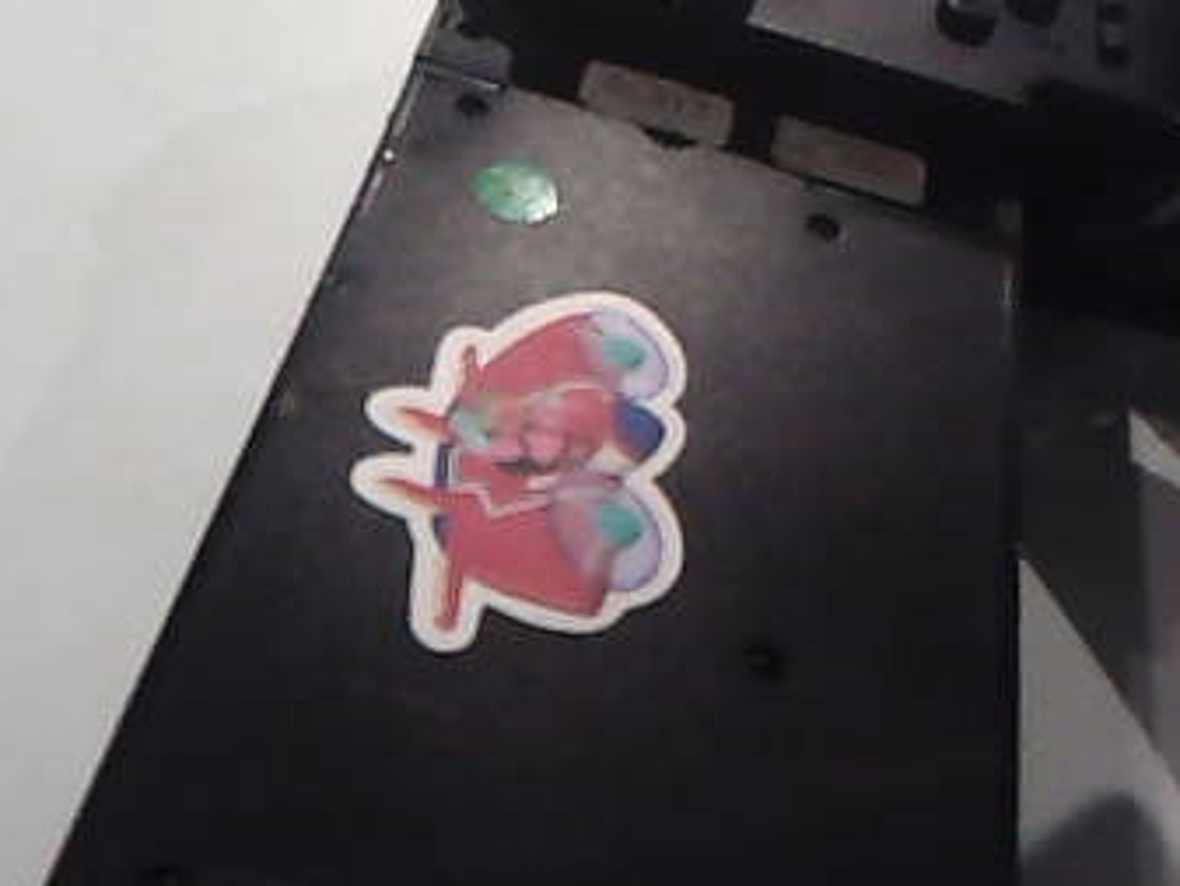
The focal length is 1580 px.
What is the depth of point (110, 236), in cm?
20.8
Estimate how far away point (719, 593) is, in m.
0.15
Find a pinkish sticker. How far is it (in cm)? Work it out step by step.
Location: (540, 428)
Opposite edges: (359, 492), (675, 451)
Size in the image = √((675 − 359)² + (492 − 451)²) = 319 px
Real size ≈ 3.4 cm
Distance from the camera = focal length × real size ÷ size in the image = 1580 × 3.4 ÷ 319 = 16.8 cm
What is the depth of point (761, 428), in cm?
16.9
